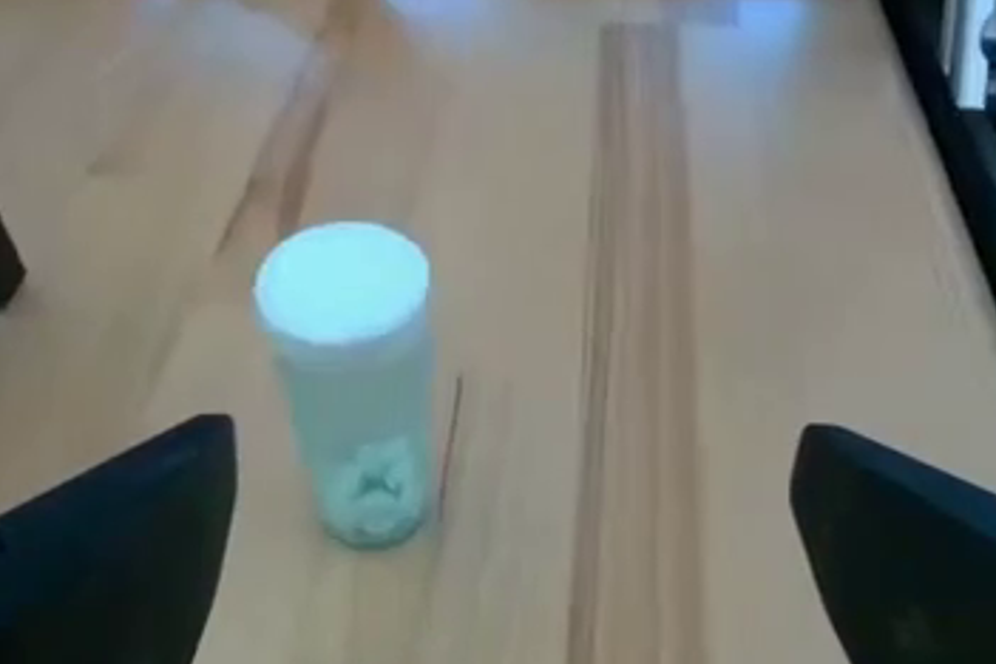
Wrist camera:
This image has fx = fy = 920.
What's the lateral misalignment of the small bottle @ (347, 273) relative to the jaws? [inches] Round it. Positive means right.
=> -1
